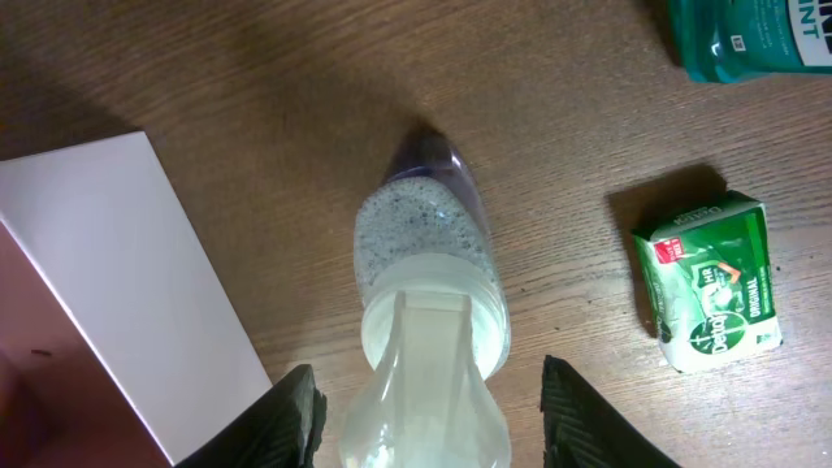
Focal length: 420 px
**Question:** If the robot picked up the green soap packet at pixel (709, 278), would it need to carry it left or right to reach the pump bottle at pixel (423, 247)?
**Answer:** Left.

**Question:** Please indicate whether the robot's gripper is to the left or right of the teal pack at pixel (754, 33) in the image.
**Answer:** Left.

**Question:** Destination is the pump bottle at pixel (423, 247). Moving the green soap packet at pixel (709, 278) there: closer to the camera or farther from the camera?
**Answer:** Closer.

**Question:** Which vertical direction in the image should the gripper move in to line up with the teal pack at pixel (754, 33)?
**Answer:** Up.

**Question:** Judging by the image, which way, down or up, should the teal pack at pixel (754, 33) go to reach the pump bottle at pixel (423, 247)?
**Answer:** Down.

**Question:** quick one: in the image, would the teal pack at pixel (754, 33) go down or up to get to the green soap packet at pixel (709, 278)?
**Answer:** Down.

